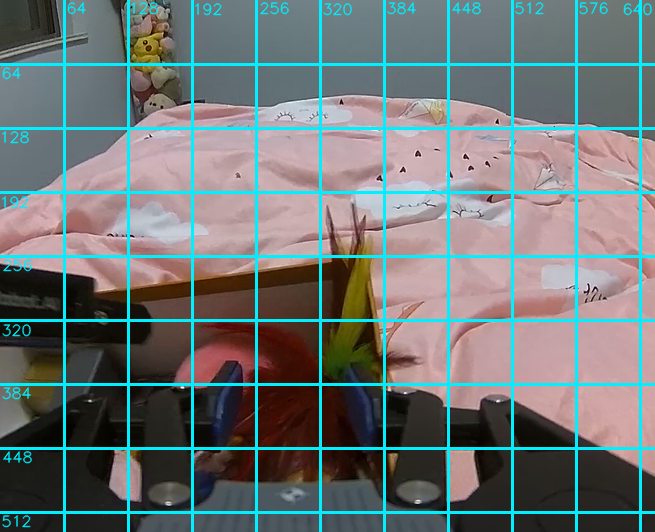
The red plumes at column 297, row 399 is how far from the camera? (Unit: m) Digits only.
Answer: 0.22
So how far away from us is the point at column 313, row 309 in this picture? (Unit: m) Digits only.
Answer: 0.26
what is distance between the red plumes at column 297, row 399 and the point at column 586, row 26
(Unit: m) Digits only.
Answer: 2.14
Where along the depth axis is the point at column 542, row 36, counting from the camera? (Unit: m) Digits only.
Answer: 1.57
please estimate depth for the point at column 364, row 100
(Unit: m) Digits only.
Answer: 1.07
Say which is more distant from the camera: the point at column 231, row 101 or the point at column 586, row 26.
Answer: point at column 231, row 101
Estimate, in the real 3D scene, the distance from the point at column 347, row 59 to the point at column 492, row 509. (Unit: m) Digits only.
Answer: 2.06
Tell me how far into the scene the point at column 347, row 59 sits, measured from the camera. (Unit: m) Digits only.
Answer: 1.84
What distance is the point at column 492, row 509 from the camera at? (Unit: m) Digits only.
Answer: 0.05
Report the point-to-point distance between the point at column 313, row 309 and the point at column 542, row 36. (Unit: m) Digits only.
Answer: 1.98
